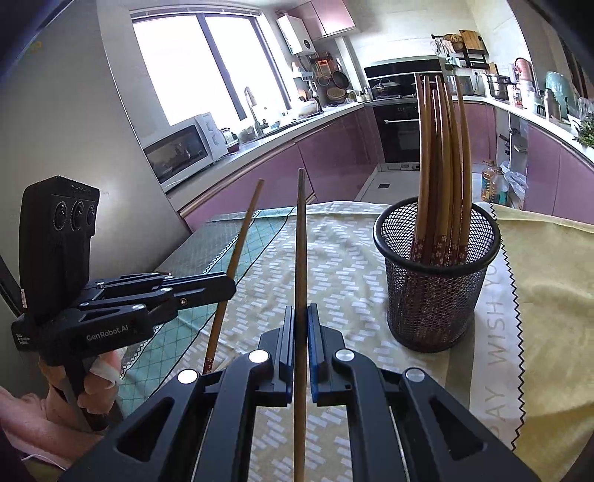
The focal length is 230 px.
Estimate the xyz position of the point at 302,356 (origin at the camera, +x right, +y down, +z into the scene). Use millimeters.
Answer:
(2, 48, 103)

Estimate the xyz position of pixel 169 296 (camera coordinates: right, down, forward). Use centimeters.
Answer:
(-7.9, 2.4, 12.2)

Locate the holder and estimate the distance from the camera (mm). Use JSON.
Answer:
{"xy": [434, 297], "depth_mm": 117}

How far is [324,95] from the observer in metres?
2.150

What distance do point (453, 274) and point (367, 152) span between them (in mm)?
2304

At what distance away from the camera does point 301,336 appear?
4.16 inches

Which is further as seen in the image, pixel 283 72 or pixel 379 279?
pixel 283 72

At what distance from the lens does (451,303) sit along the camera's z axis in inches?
4.57

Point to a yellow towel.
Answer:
(550,282)

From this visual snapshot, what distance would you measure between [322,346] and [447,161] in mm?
156

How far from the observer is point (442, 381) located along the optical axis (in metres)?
0.129

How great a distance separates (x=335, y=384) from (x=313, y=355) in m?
0.015

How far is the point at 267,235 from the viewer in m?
0.393

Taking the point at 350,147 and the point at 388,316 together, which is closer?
the point at 388,316

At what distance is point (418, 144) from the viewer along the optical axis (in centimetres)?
184.7

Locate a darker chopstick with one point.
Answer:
(301, 245)

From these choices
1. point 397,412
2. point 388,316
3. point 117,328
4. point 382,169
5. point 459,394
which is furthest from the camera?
point 382,169

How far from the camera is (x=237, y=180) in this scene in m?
0.804

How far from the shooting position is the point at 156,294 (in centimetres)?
11.5

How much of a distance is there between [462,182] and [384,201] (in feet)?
5.825
